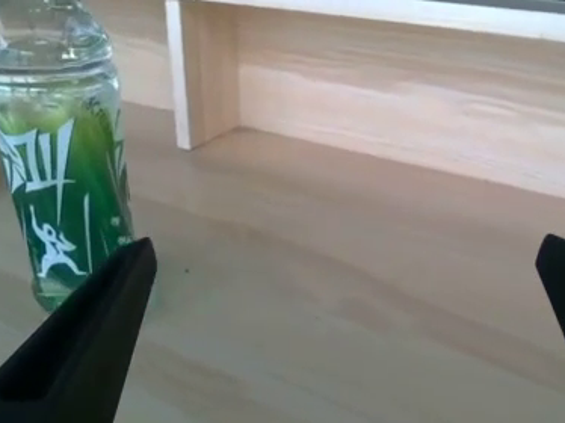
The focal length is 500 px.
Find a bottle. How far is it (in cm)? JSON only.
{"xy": [35, 44], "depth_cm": 20.5}
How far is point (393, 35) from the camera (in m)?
0.49
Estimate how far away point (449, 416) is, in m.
0.28
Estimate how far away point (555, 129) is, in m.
0.47
